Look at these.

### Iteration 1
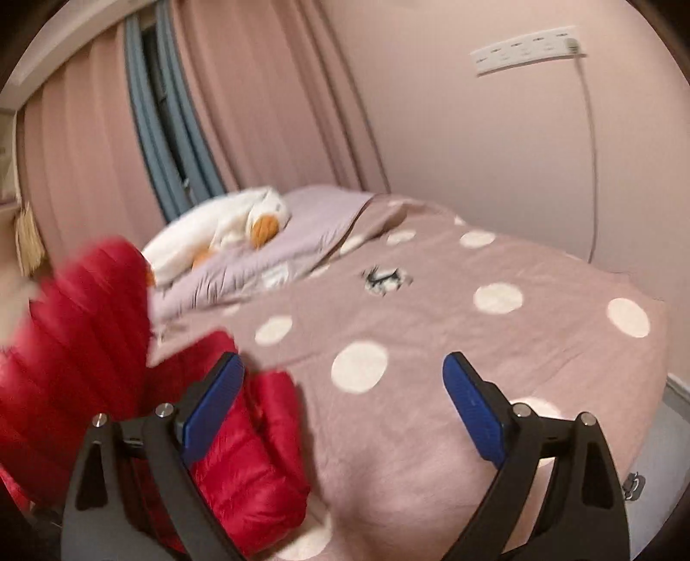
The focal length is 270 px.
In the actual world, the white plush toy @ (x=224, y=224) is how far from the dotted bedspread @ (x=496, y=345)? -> Around 80.0 cm.
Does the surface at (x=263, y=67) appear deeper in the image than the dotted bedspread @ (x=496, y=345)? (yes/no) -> Yes.
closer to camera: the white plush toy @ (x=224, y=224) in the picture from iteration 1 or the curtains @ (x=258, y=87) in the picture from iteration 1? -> The white plush toy.
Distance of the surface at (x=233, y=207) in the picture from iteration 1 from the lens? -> Around 82.3 cm.

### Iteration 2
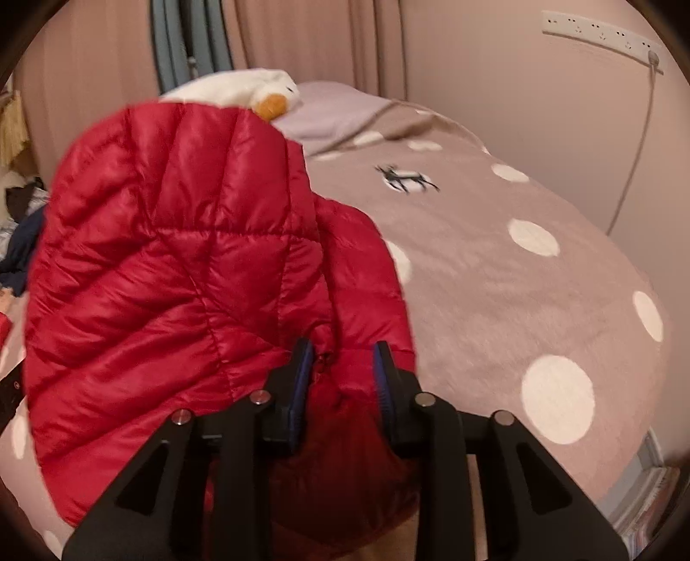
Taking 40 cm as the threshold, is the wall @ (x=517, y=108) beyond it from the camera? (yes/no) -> Yes.
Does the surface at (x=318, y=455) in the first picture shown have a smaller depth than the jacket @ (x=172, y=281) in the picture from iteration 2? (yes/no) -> No.
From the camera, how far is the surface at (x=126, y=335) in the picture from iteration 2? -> Around 8.7 cm.
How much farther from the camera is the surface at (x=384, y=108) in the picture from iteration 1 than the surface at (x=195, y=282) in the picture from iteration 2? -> 107.8 cm.
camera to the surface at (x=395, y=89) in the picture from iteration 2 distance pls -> Around 116.1 cm.
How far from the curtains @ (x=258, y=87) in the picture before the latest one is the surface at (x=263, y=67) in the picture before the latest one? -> Around 14.0 cm.
